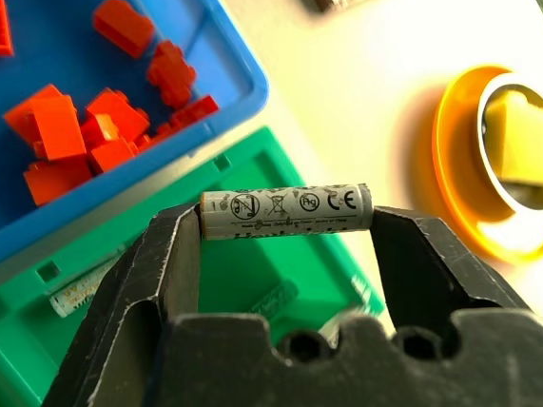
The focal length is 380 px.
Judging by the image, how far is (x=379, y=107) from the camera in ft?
1.153

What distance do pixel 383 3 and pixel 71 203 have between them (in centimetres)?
36.0

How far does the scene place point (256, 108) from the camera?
0.678 ft

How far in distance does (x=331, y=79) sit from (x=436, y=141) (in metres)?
0.110

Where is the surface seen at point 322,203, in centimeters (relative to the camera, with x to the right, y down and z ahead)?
(1.4, 0.0, 10.4)

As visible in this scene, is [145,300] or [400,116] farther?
[400,116]

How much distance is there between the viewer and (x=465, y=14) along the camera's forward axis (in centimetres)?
44.7

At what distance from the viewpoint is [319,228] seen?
106 mm

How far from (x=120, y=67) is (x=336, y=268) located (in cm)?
18.4

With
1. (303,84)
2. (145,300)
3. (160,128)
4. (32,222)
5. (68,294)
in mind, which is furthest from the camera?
(303,84)

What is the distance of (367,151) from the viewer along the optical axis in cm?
33.3

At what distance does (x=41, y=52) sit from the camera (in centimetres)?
22.0

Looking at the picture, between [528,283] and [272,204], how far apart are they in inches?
15.75

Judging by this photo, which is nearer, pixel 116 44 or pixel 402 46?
pixel 116 44

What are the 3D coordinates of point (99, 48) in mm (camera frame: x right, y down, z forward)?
(-109, -98, 234)

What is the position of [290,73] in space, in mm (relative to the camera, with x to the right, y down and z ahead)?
(16, -106, 309)

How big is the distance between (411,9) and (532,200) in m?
0.230

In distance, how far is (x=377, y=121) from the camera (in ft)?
1.136

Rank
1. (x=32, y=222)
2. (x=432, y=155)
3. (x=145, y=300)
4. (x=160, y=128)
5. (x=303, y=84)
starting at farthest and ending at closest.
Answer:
(x=432, y=155) > (x=303, y=84) > (x=160, y=128) > (x=32, y=222) > (x=145, y=300)

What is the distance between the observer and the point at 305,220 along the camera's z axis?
0.105m

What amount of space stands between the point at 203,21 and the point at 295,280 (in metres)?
0.166

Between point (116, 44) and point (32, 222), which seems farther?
point (116, 44)

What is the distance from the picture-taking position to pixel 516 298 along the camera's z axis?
6.2 centimetres
